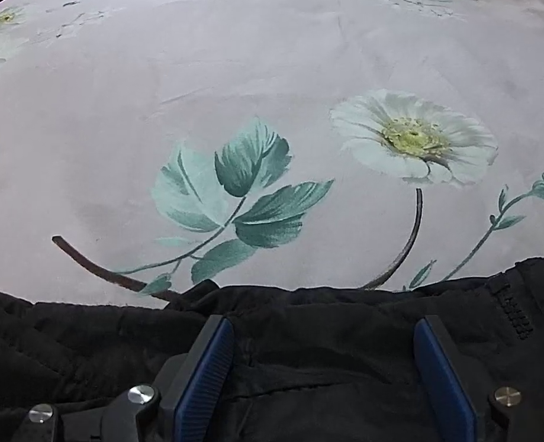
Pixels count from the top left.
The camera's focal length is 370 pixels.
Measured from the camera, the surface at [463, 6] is 43.1 cm away.
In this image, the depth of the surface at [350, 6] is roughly 38.2 cm.
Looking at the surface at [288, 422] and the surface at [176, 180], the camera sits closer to the surface at [288, 422].
